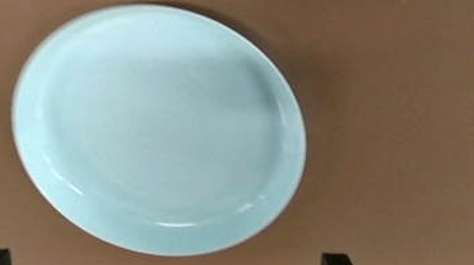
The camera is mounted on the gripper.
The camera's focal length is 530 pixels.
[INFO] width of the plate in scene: 7 in
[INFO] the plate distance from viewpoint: 14 in
